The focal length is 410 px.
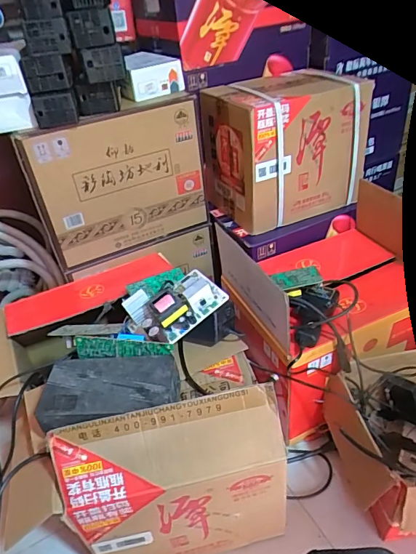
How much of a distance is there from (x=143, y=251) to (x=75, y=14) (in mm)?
505

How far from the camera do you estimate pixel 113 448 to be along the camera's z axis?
554 mm

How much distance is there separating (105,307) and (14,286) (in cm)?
60.6

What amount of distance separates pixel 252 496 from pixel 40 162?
722 millimetres

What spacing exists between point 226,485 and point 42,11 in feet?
2.645

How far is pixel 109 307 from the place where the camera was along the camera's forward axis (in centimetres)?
86.4

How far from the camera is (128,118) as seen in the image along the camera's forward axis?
33.47 inches

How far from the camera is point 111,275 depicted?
3.352 ft

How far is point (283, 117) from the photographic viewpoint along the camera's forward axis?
0.843 metres

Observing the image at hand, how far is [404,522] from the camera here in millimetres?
651

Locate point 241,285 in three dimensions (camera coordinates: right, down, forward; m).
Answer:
(0.067, 0.017, 0.835)

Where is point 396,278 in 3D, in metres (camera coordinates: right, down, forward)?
(0.404, 0.004, 0.887)

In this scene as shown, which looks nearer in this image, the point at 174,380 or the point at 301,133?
the point at 174,380

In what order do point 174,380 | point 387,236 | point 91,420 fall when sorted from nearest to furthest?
point 91,420
point 174,380
point 387,236

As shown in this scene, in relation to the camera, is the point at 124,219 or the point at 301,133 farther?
the point at 124,219

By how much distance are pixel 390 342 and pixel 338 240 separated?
281 mm

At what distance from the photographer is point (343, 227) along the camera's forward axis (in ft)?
3.364

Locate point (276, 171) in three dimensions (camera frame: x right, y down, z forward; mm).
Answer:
(149, -229, 899)

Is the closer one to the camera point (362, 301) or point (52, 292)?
point (362, 301)

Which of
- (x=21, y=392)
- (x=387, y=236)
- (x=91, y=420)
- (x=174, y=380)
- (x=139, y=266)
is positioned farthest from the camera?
(x=139, y=266)

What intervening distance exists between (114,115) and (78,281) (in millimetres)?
384

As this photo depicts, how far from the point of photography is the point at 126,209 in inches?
37.85

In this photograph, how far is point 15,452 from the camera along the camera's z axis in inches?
28.07
